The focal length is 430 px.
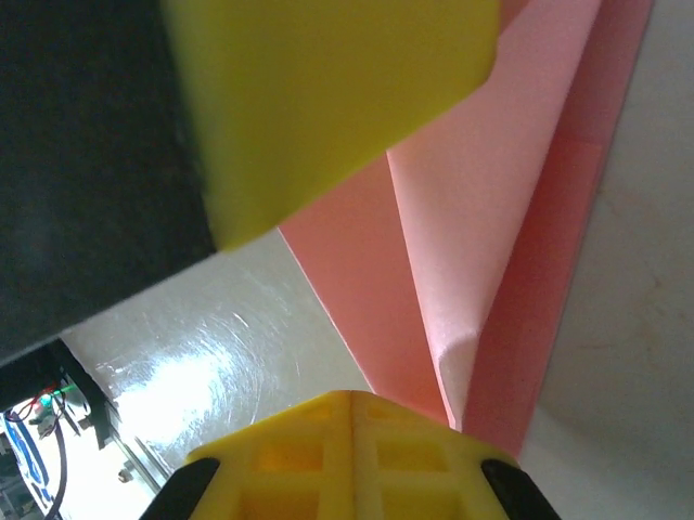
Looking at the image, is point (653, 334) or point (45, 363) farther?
point (45, 363)

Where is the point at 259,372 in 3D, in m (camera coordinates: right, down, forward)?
(-0.031, 0.041, 0.155)

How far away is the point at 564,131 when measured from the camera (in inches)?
2.63

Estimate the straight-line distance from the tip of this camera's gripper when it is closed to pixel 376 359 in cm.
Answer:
2.2

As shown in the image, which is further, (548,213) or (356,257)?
(356,257)

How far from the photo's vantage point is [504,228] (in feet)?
0.25

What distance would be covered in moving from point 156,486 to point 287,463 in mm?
288

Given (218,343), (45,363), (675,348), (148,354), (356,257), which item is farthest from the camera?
(45,363)

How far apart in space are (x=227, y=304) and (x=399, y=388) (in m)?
0.07

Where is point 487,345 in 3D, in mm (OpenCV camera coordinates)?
(30, 18, 89)

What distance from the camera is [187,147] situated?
0.107 ft

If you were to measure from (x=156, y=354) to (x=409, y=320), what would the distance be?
0.16m

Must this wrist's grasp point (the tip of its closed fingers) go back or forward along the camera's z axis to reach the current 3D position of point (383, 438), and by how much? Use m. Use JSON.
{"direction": "back", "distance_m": 0.023}

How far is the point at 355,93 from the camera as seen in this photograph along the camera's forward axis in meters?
0.04

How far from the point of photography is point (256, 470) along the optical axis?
0.06m

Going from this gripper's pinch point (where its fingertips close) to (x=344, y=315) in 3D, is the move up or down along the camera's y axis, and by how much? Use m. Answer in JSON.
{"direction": "up", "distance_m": 0.018}

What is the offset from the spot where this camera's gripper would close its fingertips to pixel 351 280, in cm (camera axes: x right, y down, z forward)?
(0.0, -2.8, 1.7)

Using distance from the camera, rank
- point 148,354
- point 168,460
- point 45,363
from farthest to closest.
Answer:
1. point 45,363
2. point 168,460
3. point 148,354

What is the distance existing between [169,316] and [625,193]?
17.8 cm

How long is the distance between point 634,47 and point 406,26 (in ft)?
0.14

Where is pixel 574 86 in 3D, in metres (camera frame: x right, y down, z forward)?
(0.035, -0.026, 0.064)

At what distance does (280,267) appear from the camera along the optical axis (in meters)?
0.13

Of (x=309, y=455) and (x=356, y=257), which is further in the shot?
(x=356, y=257)

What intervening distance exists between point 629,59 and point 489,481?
6.3 cm

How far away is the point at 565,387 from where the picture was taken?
8.3cm

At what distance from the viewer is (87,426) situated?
330mm

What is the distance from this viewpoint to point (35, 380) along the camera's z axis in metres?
0.34
